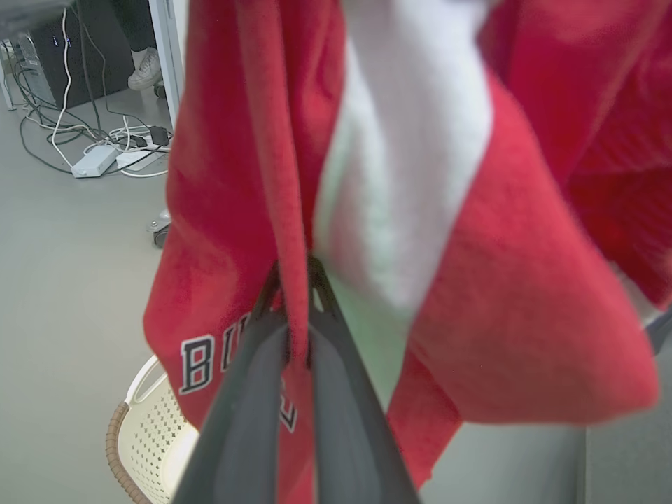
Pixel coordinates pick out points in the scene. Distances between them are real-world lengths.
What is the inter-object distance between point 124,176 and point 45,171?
0.282 m

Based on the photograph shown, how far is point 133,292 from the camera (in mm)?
689

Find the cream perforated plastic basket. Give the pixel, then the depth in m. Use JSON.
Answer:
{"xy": [155, 426], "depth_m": 0.430}

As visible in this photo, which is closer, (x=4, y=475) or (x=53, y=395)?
(x=4, y=475)

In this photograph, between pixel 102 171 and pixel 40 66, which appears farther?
pixel 40 66

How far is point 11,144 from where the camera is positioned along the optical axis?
114.6 centimetres

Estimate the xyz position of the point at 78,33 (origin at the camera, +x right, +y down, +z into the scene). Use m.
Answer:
(-1.075, -0.919, 1.275)

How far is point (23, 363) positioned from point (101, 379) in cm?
15.7

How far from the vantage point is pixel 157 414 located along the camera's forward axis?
42.8 centimetres

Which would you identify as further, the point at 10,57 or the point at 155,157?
the point at 10,57

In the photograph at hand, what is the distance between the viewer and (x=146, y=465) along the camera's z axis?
1.355ft

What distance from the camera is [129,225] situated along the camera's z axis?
2.805 feet

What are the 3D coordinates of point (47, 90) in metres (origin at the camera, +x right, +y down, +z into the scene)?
(-1.264, -0.714, 1.329)

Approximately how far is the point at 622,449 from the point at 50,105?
2086 millimetres

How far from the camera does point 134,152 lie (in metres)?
1.136

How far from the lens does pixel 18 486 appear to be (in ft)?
1.330

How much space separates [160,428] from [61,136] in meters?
1.363

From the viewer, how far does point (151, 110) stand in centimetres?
145.7
